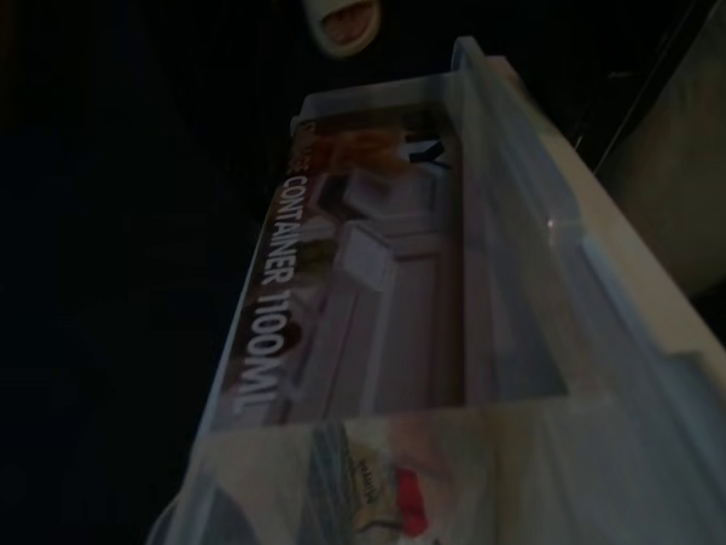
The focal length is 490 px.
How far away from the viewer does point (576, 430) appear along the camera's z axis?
0.295 ft

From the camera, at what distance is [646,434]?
7.9 centimetres

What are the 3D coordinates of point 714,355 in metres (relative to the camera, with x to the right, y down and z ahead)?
(0.049, 0.012, 0.068)

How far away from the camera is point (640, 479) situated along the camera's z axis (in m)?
0.084

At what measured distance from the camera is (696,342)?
6.9 cm

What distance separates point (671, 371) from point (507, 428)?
31mm

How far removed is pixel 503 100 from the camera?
0.092 metres

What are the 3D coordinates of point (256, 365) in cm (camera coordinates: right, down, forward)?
(-1.6, 1.4, 7.3)

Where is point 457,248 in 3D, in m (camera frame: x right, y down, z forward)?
(0.016, -0.004, 0.083)

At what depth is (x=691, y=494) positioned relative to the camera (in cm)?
7.0

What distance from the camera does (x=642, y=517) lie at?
84 millimetres

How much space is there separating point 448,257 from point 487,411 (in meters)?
0.027

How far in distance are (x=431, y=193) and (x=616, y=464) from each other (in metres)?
0.058

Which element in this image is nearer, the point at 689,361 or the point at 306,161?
the point at 689,361

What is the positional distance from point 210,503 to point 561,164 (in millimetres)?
74

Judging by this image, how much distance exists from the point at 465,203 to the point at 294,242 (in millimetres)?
32

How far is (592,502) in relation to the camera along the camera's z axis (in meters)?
0.089

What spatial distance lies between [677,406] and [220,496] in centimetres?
6.7

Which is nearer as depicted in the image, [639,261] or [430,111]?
[639,261]

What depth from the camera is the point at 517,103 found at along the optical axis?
8.7cm
